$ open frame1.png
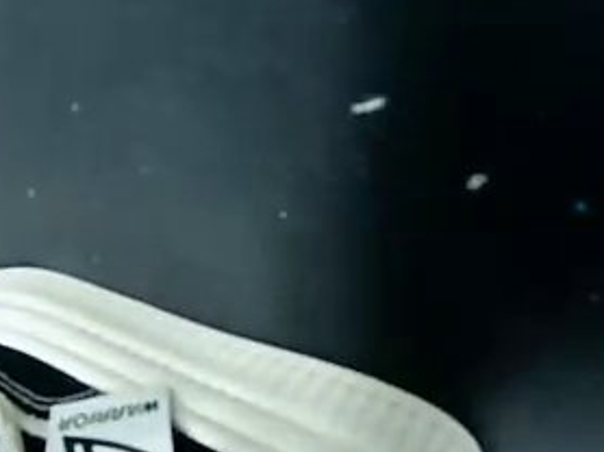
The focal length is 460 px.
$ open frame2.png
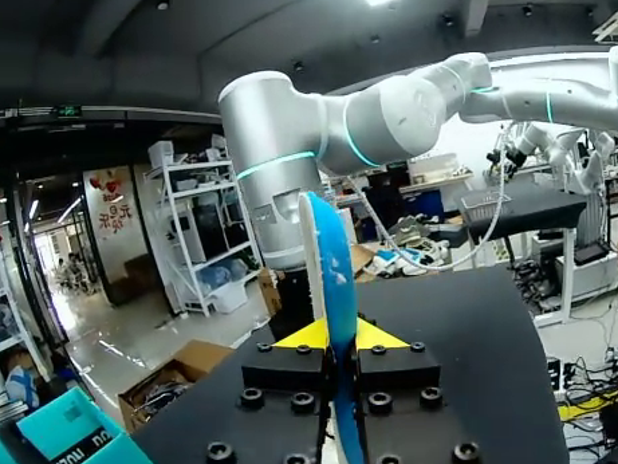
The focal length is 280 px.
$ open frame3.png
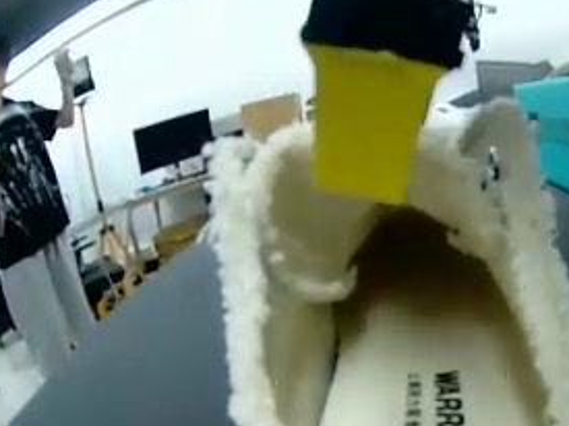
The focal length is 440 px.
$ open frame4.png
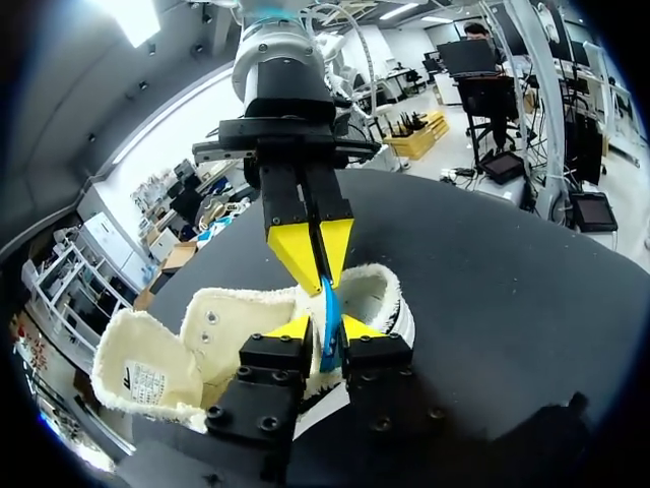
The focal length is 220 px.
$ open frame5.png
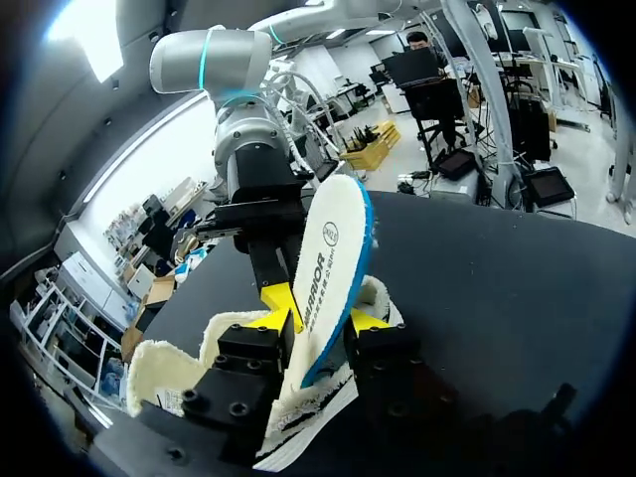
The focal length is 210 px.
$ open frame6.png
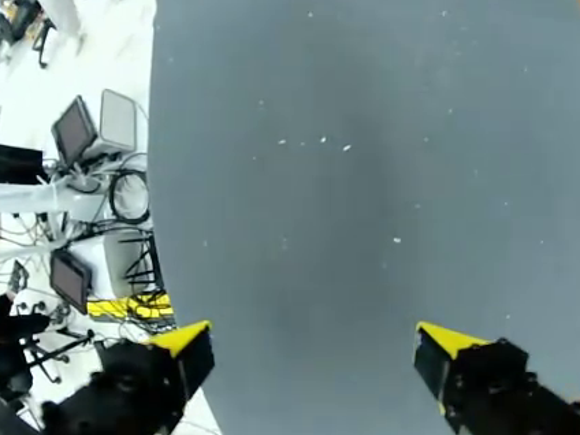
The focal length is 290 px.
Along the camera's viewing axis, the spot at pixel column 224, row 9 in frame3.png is 139 inches out.
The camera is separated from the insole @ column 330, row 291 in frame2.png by 4 inches.
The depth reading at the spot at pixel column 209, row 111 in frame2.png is 157 inches.
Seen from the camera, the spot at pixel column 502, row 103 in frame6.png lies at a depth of 9 inches.
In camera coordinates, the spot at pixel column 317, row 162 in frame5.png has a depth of 75 inches.
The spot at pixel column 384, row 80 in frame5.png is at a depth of 192 inches.
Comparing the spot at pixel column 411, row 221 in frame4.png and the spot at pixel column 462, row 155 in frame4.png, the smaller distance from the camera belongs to the spot at pixel column 411, row 221 in frame4.png.
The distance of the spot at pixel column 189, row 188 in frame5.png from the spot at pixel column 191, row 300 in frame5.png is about 165 inches.
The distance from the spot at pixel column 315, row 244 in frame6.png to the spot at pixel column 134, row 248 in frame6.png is 37 inches.
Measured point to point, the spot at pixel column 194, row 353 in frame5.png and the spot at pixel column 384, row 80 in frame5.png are 274 inches apart.
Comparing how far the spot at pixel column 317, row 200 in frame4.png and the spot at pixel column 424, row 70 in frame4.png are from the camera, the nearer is the spot at pixel column 317, row 200 in frame4.png.
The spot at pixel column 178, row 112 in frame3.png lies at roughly 143 inches from the camera.
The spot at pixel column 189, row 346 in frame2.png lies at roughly 64 inches from the camera.
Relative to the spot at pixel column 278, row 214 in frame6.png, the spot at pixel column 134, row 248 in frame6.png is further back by 27 inches.
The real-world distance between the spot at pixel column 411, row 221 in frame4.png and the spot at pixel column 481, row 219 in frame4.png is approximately 3 inches.
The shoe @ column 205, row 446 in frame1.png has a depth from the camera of 4 inches.
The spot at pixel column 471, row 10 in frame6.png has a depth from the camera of 9 inches.
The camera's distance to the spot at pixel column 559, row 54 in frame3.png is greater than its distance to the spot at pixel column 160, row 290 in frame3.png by 101 inches.
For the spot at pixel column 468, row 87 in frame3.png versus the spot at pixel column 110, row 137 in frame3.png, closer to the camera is the spot at pixel column 468, row 87 in frame3.png.
